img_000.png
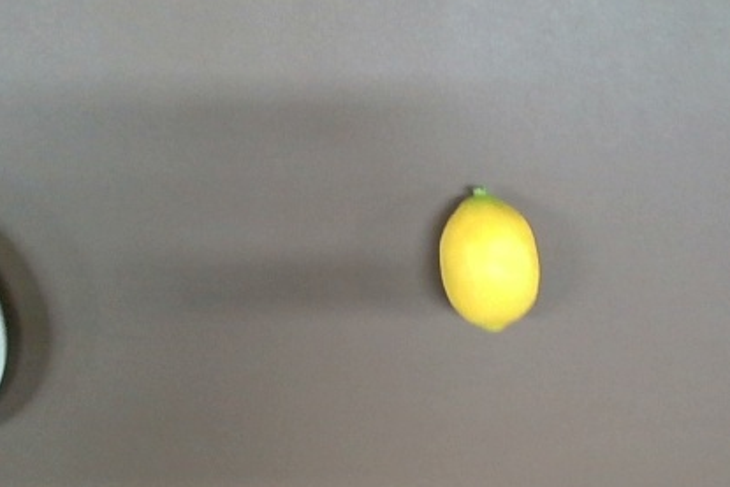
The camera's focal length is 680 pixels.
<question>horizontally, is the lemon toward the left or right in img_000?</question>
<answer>right</answer>
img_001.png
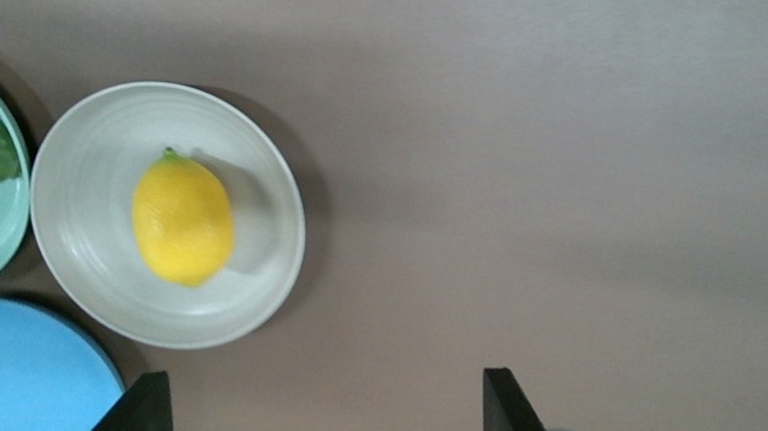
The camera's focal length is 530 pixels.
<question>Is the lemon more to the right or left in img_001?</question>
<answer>left</answer>
